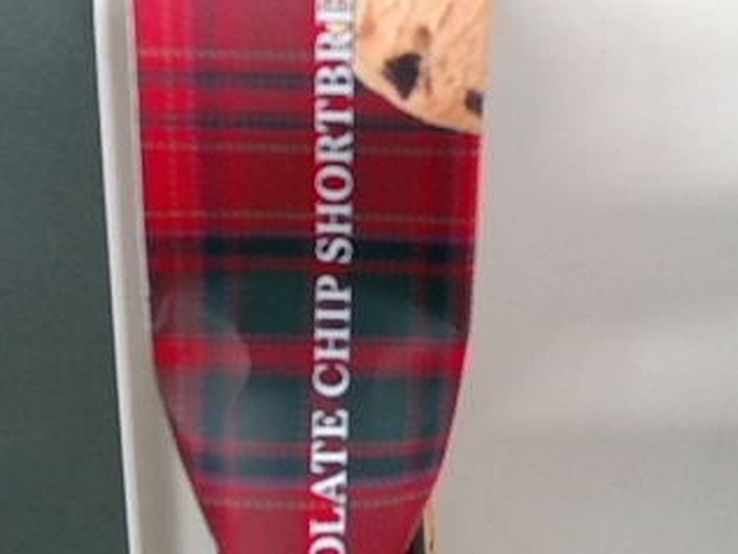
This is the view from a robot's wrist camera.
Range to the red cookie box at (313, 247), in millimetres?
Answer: Depth: 108 mm.
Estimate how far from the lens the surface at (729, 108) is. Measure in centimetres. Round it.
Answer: Somewhere near 21 cm.
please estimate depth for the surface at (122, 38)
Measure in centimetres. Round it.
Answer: 20 cm from the camera.
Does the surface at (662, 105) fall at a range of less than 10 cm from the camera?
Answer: No
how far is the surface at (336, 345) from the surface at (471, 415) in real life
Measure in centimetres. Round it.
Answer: The distance is about 12 cm.
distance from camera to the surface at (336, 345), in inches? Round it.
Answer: Approximately 4 in.
